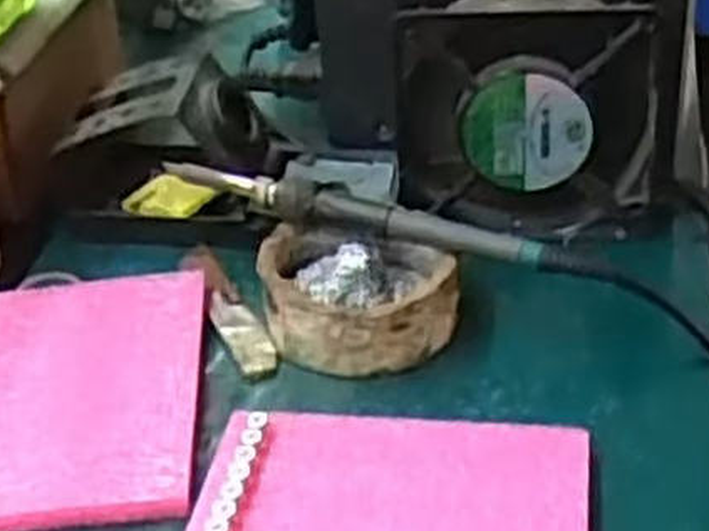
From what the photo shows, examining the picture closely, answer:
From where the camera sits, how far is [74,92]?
2.499 ft

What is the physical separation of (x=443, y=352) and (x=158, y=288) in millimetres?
135

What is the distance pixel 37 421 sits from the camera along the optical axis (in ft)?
1.57

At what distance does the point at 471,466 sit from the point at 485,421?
1.40 inches

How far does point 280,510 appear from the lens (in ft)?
1.41

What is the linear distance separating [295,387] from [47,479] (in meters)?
0.11

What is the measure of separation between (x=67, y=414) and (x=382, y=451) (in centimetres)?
12.8

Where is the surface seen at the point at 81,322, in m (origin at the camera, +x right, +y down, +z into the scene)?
(-0.119, 0.025, 0.534)

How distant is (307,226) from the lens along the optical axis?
53.9 cm

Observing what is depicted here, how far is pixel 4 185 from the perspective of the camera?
0.61m

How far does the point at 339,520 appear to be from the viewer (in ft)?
1.39

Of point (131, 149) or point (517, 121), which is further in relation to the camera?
point (131, 149)

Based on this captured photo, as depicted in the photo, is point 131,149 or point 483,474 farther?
point 131,149

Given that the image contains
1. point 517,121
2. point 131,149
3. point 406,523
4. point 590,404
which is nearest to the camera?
point 406,523

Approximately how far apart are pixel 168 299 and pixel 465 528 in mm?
193

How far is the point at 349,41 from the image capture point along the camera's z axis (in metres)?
0.62

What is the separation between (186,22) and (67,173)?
21.6 cm

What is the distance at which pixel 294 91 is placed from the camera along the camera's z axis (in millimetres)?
658

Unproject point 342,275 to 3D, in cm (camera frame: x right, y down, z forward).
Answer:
(-0.5, 0.4, 51.9)

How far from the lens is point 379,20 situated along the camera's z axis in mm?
609

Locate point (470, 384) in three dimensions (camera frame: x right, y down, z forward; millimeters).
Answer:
(49, 50, 501)

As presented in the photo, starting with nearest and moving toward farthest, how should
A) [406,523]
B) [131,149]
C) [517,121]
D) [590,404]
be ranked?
[406,523] → [590,404] → [517,121] → [131,149]

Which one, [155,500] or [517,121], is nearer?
[155,500]
